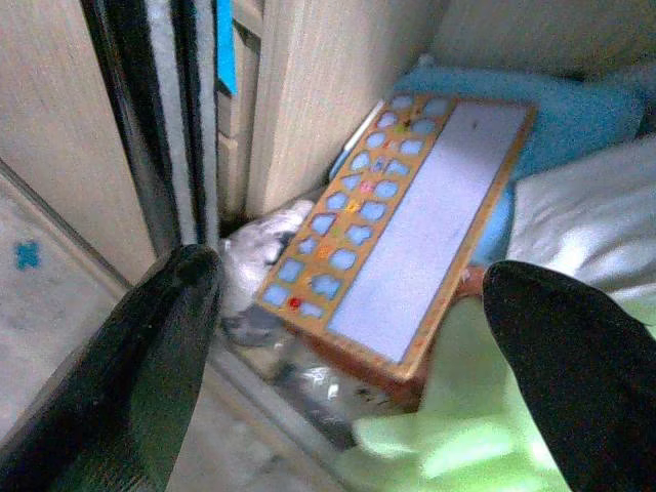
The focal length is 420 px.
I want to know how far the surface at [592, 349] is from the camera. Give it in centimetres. 6.5cm
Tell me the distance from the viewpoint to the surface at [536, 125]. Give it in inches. 18.7in
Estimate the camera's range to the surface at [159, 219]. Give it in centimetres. 31.0cm
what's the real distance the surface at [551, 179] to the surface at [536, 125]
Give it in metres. 0.085m
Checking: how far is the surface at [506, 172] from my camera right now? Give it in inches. 17.7in
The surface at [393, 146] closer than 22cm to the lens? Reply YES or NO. NO
